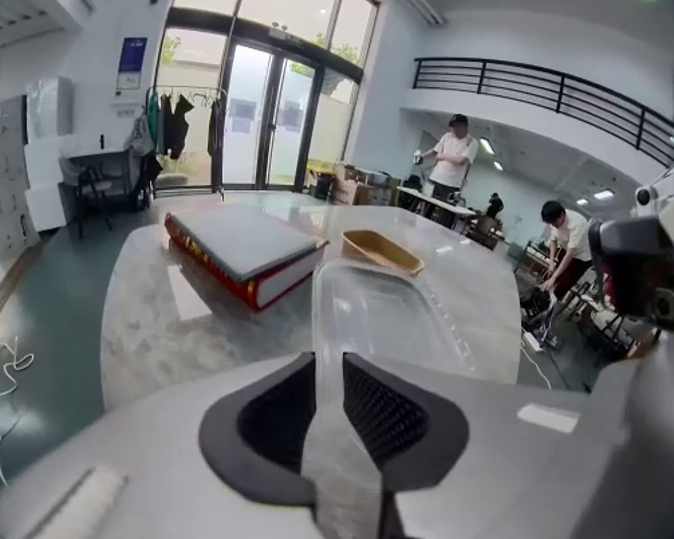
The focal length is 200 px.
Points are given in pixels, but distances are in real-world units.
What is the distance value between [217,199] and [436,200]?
9.348 feet

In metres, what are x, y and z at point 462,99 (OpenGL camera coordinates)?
(2.458, 3.159, -2.749)

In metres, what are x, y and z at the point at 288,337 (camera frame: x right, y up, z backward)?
(-0.058, -0.083, -0.235)

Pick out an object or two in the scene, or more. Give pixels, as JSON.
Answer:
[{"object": "lid", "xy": [379, 314]}]

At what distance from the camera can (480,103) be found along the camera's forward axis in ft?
8.420

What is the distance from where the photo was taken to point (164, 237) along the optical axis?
1.050 ft

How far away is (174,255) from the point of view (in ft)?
0.956

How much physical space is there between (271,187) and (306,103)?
1613mm

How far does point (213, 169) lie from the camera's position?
2.528m

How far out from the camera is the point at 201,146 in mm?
2256

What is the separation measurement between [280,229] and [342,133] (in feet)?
13.630

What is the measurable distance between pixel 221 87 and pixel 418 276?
343.1 centimetres

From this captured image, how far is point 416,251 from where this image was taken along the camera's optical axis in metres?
0.565

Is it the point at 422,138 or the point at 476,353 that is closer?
the point at 476,353

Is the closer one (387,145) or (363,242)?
(363,242)

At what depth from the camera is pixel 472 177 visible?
612.9cm

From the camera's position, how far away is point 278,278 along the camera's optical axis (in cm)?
25.6

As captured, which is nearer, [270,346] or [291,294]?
[270,346]
